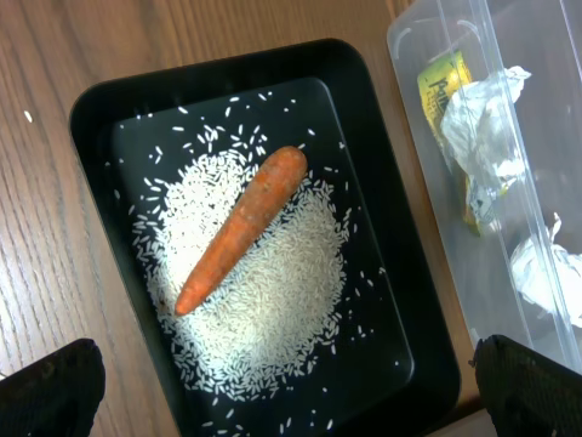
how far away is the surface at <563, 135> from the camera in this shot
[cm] 33.0 centimeters.
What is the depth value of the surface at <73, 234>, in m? 0.236 meters.
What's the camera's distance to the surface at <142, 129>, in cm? 25.0 centimeters.
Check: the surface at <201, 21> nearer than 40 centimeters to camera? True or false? True.
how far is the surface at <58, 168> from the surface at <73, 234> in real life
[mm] 41 millimeters.
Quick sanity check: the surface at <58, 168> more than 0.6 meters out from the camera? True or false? False.
